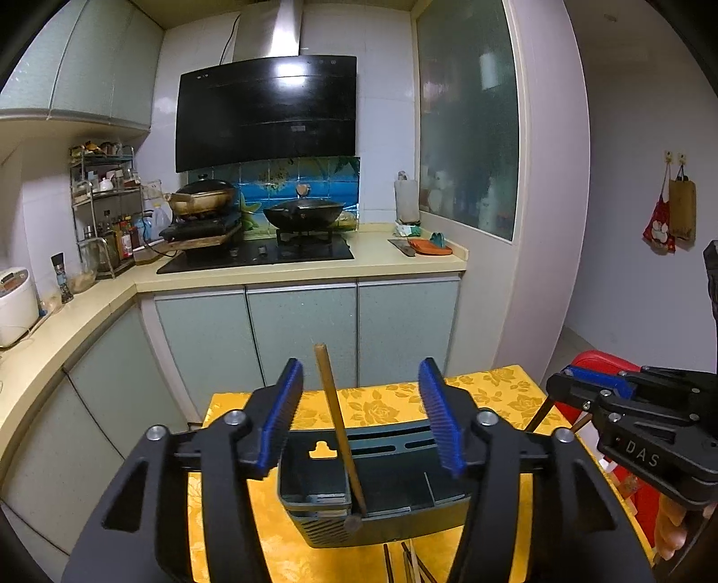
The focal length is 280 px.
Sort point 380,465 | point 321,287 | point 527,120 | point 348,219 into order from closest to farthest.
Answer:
point 380,465, point 527,120, point 321,287, point 348,219

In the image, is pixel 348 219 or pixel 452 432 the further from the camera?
pixel 348 219

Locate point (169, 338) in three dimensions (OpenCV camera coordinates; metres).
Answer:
(-0.707, 0.153, 0.856)

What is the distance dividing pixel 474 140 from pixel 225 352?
3.798ft

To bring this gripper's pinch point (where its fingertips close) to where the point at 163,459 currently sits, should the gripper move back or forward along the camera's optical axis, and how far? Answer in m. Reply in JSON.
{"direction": "back", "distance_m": 0.077}

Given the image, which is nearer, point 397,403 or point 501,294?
point 397,403

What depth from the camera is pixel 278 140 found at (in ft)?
3.389

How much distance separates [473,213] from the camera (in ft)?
2.871

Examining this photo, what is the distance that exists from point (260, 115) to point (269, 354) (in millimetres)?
1009

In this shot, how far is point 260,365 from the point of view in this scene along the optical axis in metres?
0.966

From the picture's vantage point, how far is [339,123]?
1046mm

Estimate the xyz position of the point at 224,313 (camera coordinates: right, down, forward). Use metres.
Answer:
(-0.453, 0.052, 0.856)

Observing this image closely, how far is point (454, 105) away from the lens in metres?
0.839

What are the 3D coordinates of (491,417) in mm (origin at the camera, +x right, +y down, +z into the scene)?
(42, 38, 75)

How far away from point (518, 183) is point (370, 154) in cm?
84.7

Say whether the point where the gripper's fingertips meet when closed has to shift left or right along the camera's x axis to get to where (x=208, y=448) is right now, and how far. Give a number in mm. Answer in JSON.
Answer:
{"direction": "left", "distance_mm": 41}

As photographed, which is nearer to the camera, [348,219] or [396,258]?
[396,258]

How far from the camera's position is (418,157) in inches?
50.04

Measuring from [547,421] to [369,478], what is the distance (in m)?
0.384

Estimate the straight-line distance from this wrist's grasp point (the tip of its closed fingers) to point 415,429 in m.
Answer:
0.143

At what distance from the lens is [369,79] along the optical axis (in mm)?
1078

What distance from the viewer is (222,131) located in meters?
0.955

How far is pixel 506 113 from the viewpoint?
0.574 m

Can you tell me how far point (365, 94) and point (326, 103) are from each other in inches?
10.38

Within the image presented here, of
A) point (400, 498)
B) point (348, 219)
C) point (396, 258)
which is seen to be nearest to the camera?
point (400, 498)

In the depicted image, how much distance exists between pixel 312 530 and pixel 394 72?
166.2 centimetres

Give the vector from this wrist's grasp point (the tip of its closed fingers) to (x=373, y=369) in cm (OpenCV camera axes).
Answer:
(5.9, 24.5, 92.9)
